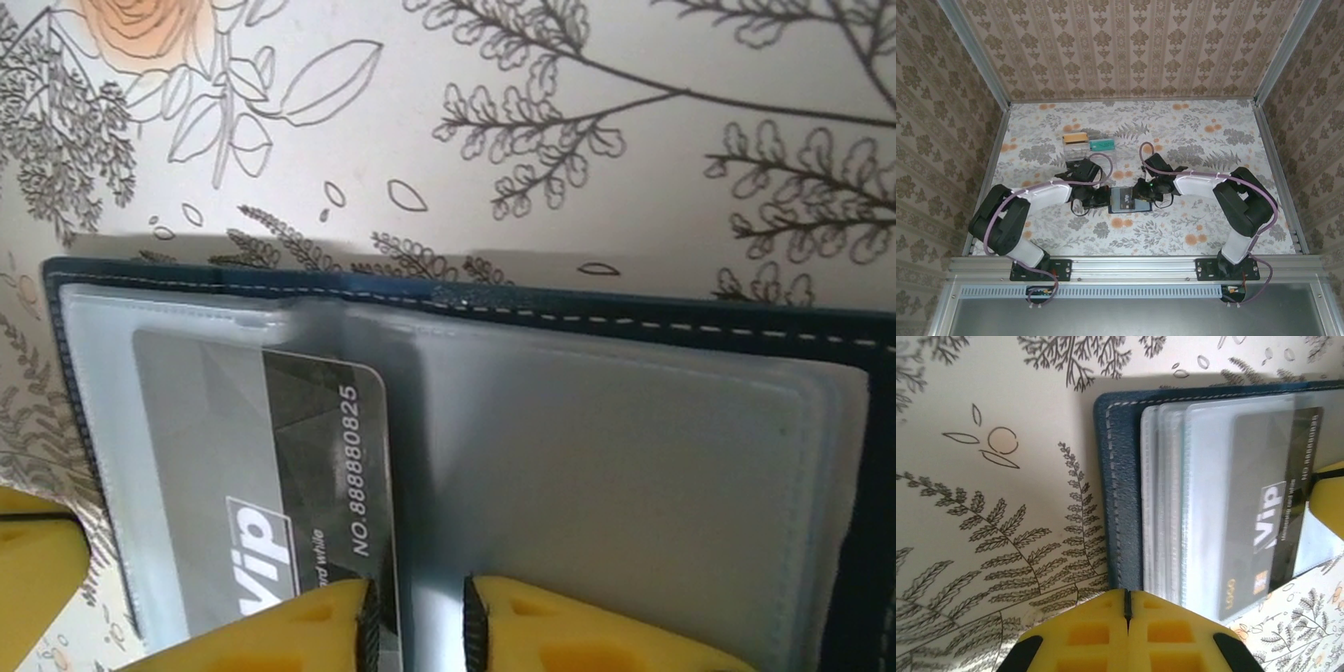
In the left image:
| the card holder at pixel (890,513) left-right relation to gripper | right |
